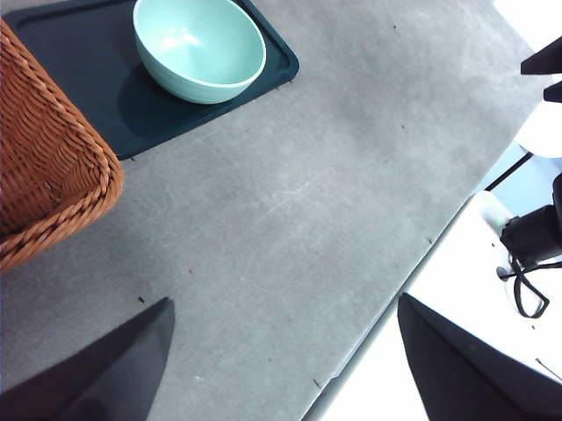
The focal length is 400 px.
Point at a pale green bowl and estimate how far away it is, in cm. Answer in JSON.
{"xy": [202, 47], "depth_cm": 42.4}
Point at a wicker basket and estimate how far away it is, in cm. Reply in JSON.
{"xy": [61, 180], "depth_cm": 29.4}
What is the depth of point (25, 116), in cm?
28.6
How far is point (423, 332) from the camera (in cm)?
10.1
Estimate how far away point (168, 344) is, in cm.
11.7
